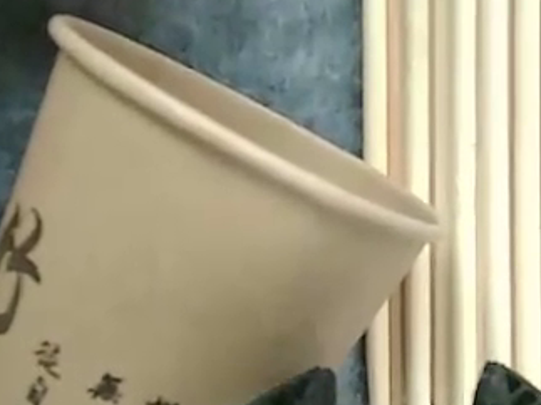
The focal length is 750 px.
Tell me the distance from the viewpoint to pixel 498,384. Use metres. No need to be exact. Digits only.
Answer: 0.12
Give the depth of pixel 535,285 relative to the camera. Use metres. No need to be exact. Digits only.
Answer: 0.16
Does the gap between the lens and pixel 437,10 exceed 0.37 meters? Write 1 for yes and 0 for no.
Answer: 0
